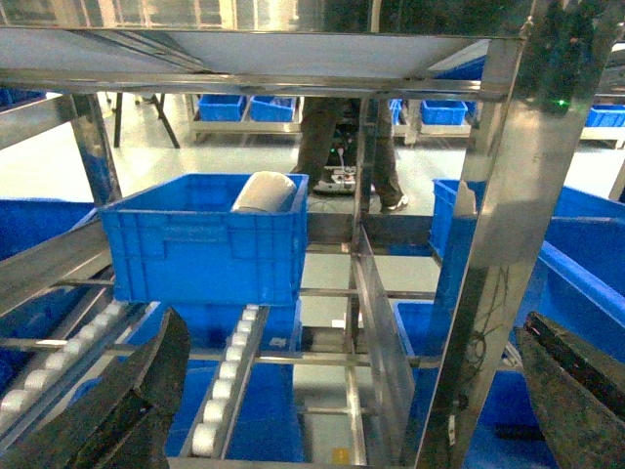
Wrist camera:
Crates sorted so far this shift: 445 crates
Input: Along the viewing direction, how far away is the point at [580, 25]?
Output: 16.3 centimeters
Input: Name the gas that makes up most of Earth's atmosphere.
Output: nitrogen
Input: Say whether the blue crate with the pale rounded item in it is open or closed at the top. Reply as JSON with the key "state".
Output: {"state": "open"}
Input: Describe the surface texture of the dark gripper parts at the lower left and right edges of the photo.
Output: fine ridges
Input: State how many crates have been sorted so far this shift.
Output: 445 crates
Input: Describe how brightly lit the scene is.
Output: brightly lit
